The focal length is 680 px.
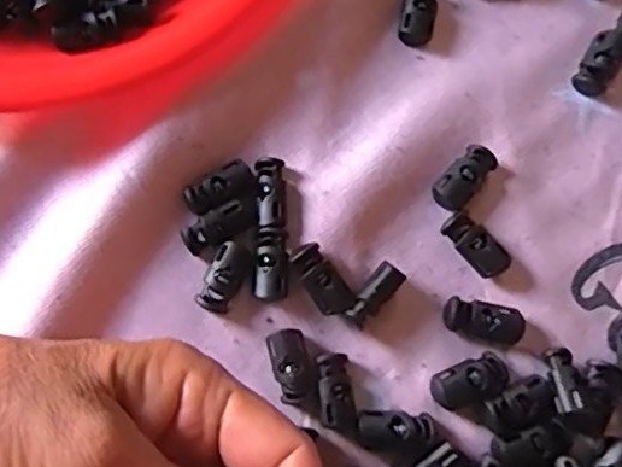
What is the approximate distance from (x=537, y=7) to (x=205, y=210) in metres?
0.170

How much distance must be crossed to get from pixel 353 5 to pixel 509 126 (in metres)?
0.081

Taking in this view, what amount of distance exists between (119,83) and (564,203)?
18.4 centimetres

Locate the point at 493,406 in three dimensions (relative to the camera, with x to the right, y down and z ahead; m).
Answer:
(0.065, 0.063, 0.271)

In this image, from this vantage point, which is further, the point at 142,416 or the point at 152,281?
the point at 152,281

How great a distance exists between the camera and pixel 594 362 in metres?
0.285

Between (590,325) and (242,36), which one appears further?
(590,325)

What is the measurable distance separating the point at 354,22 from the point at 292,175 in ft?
0.229

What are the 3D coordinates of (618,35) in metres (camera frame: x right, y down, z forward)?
(0.126, -0.083, 0.309)

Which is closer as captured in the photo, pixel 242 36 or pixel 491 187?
pixel 242 36

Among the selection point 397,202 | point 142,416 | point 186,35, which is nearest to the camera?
point 142,416

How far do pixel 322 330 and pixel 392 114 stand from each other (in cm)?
9.3

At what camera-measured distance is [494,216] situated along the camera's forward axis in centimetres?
29.1

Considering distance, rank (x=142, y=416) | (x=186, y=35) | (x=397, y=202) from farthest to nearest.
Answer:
(x=397, y=202)
(x=186, y=35)
(x=142, y=416)

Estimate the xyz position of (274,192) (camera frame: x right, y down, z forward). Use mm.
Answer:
(-15, -16, 266)

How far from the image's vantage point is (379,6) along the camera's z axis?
0.954 ft

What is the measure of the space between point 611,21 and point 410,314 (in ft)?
0.507

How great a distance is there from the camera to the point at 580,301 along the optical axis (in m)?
0.294

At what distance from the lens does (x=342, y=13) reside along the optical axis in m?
0.282

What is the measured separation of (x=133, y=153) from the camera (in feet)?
0.844

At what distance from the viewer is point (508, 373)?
27.7 cm

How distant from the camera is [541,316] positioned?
0.288 meters

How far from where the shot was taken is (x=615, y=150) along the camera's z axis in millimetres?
308
